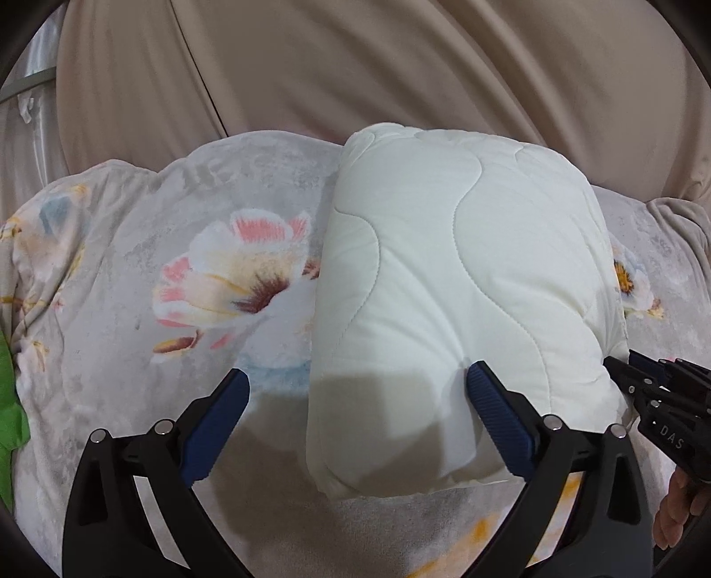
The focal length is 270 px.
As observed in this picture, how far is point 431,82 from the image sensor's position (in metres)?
0.286

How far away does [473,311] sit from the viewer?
113 mm

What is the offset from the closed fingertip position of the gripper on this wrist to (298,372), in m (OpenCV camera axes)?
(-0.040, 0.026, 0.059)

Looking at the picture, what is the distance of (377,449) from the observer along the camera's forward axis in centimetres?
9.4

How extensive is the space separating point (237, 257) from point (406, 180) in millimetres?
199

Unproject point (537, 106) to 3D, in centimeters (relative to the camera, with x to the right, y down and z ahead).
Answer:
(27.8, -27.9, 27.4)

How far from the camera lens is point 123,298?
0.781ft

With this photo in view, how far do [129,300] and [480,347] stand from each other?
343 millimetres

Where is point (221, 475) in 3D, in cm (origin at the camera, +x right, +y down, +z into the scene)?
(-8.6, 12.0, 13.0)

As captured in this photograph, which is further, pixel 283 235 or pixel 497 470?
pixel 283 235

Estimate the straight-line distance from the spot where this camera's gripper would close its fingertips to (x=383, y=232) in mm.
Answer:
64

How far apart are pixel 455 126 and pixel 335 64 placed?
0.198 meters

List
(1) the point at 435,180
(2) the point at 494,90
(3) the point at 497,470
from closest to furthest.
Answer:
1. (3) the point at 497,470
2. (1) the point at 435,180
3. (2) the point at 494,90

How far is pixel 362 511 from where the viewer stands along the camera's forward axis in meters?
0.119

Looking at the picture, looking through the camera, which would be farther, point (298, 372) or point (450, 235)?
point (298, 372)

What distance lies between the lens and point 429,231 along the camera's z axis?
0.125 metres

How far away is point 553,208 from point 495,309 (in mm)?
96

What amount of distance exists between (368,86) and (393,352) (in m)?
0.369

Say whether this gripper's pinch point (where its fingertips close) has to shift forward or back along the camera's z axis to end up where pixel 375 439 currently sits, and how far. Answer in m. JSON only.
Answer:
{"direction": "back", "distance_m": 0.035}

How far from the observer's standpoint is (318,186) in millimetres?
341

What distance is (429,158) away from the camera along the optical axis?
0.511 feet

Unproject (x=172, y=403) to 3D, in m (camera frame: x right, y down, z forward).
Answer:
(-0.141, 0.089, 0.163)

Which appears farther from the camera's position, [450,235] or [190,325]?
[190,325]

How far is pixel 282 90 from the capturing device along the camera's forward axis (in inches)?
12.53

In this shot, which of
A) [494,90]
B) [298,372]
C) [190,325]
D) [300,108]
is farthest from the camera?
[300,108]

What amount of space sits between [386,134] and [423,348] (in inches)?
7.14

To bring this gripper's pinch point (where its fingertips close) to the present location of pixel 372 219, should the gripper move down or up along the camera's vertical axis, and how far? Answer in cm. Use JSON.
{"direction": "up", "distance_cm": 7.1}
